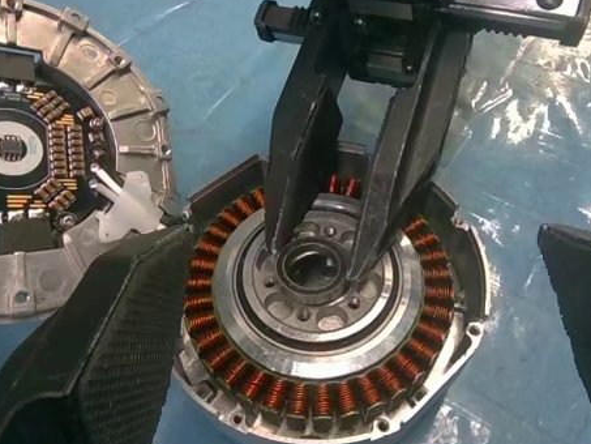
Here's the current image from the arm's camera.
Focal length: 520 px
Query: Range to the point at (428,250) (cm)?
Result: 14.4 cm
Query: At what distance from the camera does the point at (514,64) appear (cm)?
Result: 22.9 cm
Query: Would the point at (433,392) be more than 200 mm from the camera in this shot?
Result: No
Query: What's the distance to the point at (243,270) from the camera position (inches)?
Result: 5.7 in
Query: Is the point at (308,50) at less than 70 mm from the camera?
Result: No
